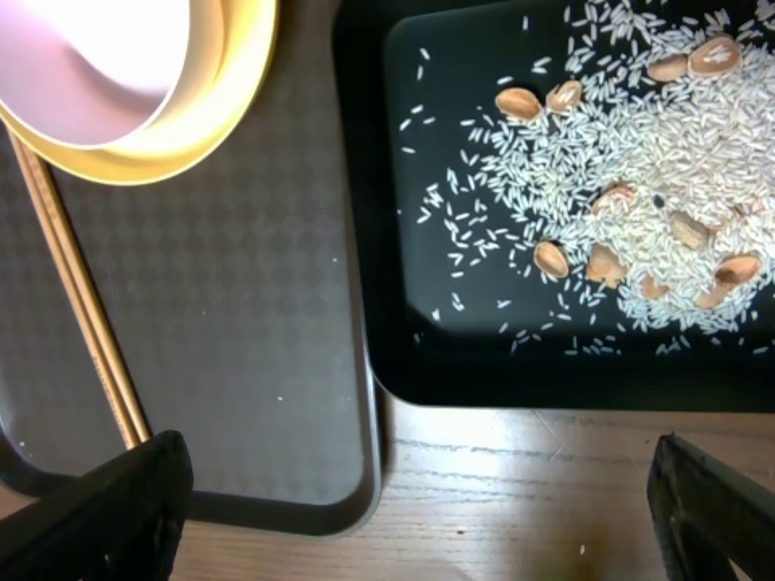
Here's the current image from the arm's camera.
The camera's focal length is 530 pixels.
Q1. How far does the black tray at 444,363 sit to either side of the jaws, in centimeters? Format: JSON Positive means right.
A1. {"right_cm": 1.5}

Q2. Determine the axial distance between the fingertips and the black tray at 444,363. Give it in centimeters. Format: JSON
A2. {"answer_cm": 16.0}

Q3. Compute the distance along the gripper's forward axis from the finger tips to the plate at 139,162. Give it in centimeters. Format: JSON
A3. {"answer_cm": 20.2}

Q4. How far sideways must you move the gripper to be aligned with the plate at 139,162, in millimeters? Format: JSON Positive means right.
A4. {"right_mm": -145}

